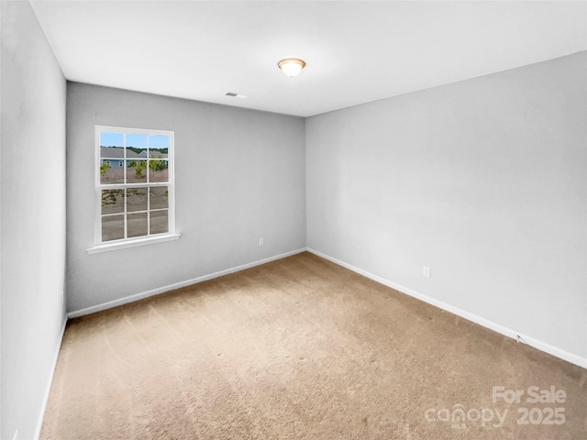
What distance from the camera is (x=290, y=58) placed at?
236 cm

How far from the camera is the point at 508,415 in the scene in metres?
1.86

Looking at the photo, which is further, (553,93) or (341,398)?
(553,93)

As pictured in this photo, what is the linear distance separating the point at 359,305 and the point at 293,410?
65.8 inches

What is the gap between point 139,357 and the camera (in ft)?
8.05

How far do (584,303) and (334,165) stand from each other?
3.28 meters

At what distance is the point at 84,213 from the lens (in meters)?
3.09

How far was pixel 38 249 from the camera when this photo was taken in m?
1.82

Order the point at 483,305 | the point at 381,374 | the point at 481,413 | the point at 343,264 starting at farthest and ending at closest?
1. the point at 343,264
2. the point at 483,305
3. the point at 381,374
4. the point at 481,413

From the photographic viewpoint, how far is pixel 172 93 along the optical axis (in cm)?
340

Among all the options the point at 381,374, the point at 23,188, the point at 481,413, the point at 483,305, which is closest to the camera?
the point at 23,188

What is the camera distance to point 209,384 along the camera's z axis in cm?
214

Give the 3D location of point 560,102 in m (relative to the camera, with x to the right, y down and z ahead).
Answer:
(2.21, -0.97, 2.32)

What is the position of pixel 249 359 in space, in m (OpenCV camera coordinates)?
(-0.38, 1.21, 2.42)

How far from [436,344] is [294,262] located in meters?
2.58

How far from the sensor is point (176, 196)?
12.3ft

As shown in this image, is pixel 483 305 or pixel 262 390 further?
pixel 483 305

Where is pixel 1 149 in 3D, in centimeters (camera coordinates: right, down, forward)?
(-124, -30, 119)

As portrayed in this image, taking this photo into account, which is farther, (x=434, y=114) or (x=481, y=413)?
(x=434, y=114)

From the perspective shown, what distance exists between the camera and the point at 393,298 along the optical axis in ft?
11.6

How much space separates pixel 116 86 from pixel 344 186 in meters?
3.23

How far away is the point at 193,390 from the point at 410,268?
2.78m

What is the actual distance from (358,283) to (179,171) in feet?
9.47
